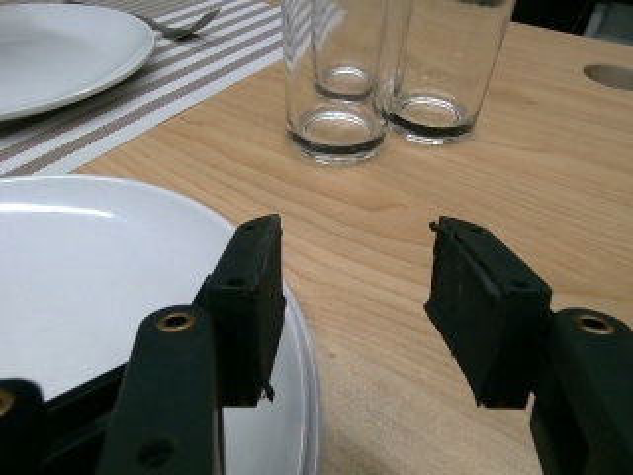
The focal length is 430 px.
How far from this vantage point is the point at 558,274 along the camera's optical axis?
0.181 meters

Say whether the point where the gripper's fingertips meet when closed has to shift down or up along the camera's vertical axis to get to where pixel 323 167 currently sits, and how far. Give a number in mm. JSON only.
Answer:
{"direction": "up", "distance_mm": 45}

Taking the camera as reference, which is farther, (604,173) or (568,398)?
(604,173)

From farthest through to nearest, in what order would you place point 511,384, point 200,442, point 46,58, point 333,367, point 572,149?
point 46,58 → point 572,149 → point 333,367 → point 511,384 → point 200,442

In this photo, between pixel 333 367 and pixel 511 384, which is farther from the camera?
pixel 333 367

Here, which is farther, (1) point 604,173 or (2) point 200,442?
(1) point 604,173

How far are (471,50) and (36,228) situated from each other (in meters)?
0.218

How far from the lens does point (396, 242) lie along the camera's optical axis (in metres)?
0.193

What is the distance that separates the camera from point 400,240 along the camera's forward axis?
195mm

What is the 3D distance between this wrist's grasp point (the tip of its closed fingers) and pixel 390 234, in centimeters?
8.9

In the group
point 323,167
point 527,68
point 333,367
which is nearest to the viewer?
point 333,367

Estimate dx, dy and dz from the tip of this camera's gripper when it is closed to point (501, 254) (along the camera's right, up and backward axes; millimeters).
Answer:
(25, 3, 30)

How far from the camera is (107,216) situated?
0.177m

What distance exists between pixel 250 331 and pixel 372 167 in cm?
17.4

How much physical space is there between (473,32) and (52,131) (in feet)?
0.789

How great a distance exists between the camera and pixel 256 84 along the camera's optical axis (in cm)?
30.6

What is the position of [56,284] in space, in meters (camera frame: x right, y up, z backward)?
(-0.099, -0.018, -0.164)

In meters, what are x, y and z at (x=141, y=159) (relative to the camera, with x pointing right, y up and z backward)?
(-0.095, 0.043, -0.236)

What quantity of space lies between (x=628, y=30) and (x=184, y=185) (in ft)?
5.754

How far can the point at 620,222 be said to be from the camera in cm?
20.7

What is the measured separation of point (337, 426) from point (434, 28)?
0.187 meters

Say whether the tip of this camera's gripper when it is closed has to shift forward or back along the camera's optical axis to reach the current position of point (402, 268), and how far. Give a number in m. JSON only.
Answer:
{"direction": "forward", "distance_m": 0.070}

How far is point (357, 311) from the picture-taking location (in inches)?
6.51

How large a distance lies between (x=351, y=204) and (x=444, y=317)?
4.78 inches

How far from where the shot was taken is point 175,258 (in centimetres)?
16.7

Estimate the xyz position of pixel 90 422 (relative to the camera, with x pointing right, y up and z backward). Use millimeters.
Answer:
(-34, -28, -65)

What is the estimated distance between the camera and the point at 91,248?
0.566 feet
